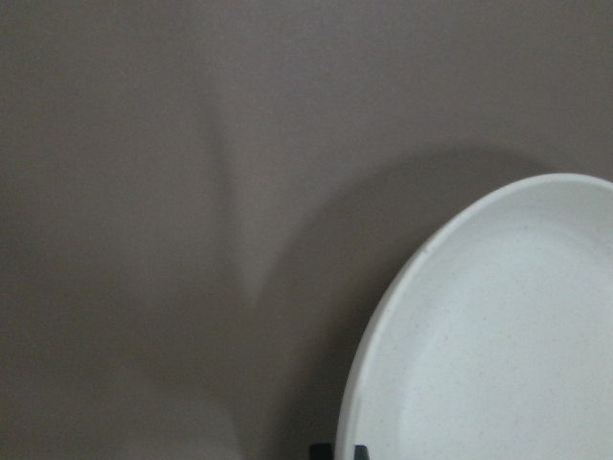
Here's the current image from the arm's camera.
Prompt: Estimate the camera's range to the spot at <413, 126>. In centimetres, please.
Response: It's about 16.9 centimetres away.

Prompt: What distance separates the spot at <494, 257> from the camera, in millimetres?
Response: Somewhere near 181 millimetres.

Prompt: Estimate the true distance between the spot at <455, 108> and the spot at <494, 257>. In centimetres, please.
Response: Somewhere around 6.2 centimetres.

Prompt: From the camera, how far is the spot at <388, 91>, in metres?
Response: It's roughly 0.165 metres from the lens.

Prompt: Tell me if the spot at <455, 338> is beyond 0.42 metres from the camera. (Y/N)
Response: N.

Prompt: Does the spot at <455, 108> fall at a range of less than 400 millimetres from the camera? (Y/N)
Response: Y.

